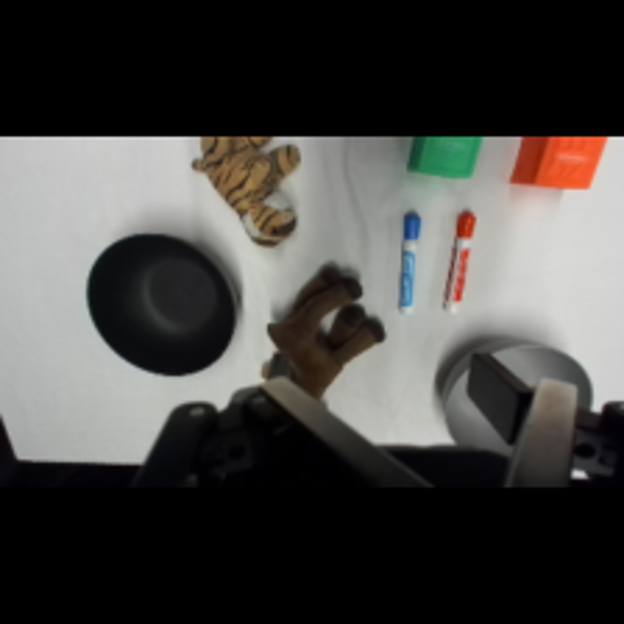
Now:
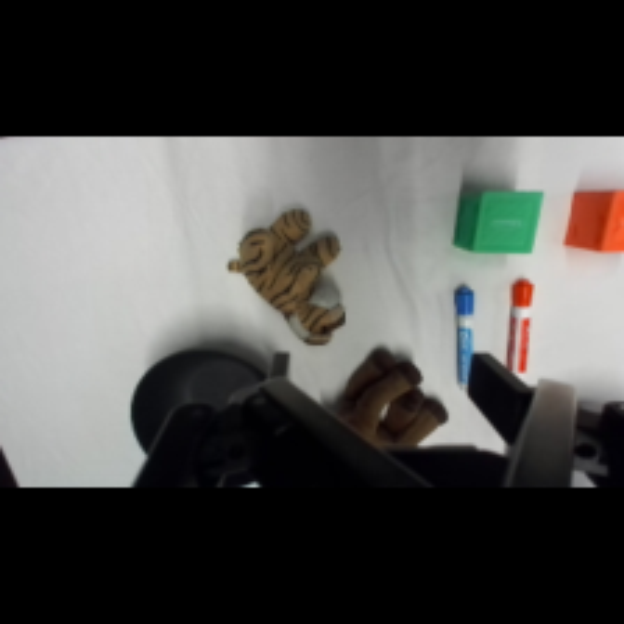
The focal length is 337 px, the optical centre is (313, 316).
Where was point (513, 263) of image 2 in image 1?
[461, 194]
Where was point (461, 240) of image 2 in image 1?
[412, 164]
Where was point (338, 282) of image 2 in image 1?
[296, 194]
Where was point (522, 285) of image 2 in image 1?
[466, 217]
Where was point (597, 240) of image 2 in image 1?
[533, 174]
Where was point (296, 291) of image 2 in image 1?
[249, 187]
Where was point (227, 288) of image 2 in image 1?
[189, 186]
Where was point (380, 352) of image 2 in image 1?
[330, 269]
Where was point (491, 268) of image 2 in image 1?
[440, 198]
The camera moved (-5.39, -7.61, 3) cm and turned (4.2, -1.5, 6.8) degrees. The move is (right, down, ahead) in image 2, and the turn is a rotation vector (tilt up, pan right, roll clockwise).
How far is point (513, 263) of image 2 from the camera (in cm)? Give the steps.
Match in image 1: (461, 194)
Lens distortion: small
Without the rotation = (461, 194) rotated by (-4.2, 1.5, -6.8) degrees = (454, 203)
Disparity in y = 203 − 263 = -60 px
Pixels from centre = 203 − 316 = -113 px
Depth = (focal length × move down − pixels from centre × move ahead) ÷ disparity = (337 × (-7.61) − (-113) × 3) ÷ (-60) = (-2564.57 − (-339)) ÷ (-60) = -2225.57 ÷ (-60) = 37.1 cm
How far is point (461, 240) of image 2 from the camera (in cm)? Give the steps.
Match in image 1: (412, 164)
Lens distortion: small
Without the rotation = (412, 164) rotated by (-4.2, 1.5, -6.8) degrees = (402, 181)
Disparity in x = 402 − 461 = -59 px
Pixels from centre = 402 − 313 = 89 px
Depth = (focal length × move right − pixels from centre × move ahead) ÷ disparity = (337 × (-5.39) − 89 × 3) ÷ (-59) = (-1816.43 − 267) ÷ (-59) = -2083.43 ÷ (-59) = 35.3 cm
